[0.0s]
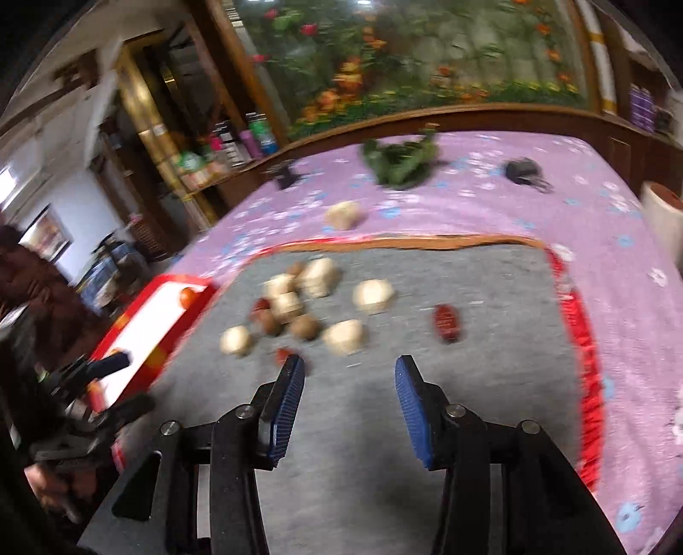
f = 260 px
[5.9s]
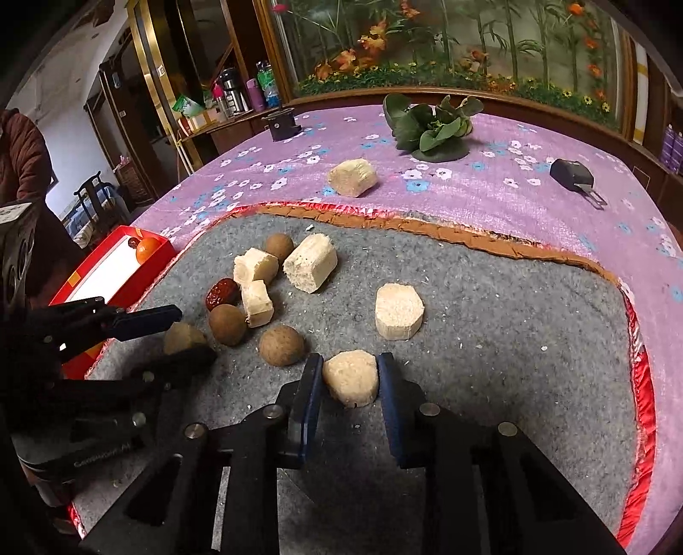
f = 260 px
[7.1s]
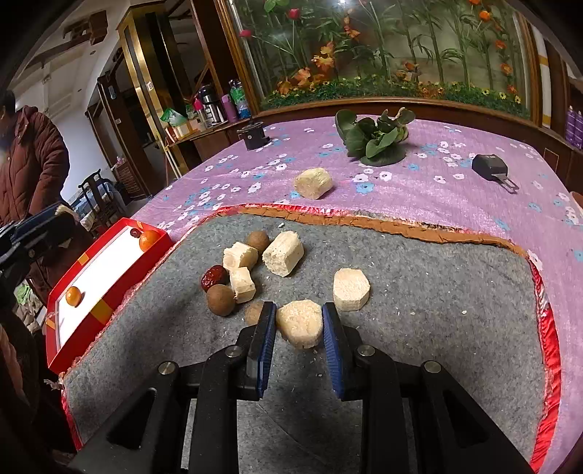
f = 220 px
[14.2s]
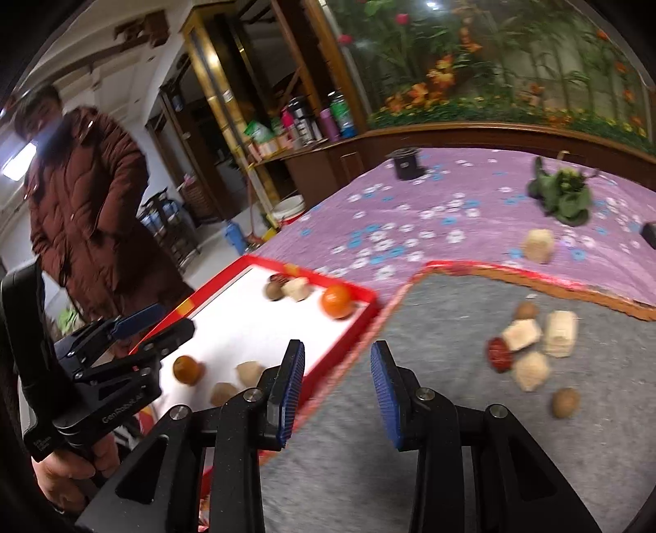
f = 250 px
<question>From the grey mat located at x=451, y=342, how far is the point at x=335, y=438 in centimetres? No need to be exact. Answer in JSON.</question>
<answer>{"estimate_cm": 12}</answer>
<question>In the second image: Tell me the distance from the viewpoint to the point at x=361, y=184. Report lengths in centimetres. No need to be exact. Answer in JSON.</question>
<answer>{"estimate_cm": 23}</answer>
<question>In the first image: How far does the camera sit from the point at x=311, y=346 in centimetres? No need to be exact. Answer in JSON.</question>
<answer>{"estimate_cm": 21}</answer>
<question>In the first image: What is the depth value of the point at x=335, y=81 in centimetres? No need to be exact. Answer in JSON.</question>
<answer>{"estimate_cm": 104}</answer>
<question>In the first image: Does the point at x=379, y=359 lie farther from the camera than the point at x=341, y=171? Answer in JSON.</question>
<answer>{"estimate": false}</answer>
